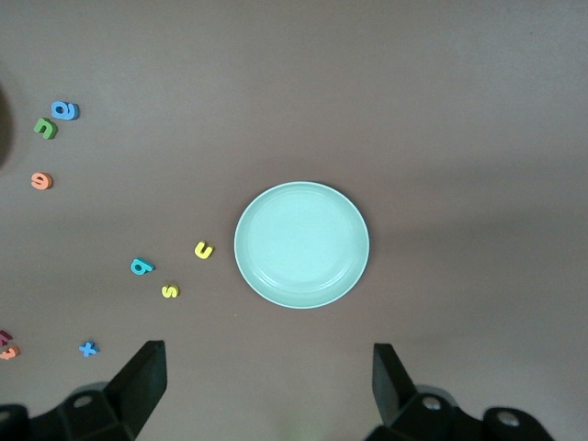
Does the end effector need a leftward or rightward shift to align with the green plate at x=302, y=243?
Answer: My answer: right.
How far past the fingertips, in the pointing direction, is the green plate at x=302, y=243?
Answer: That'd be 380 mm.
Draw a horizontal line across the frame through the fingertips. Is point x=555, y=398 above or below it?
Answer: Point x=555, y=398 appears below the fingertips in the frame.
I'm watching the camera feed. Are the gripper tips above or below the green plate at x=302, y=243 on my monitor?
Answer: The gripper tips appear below the green plate at x=302, y=243 in the frame.
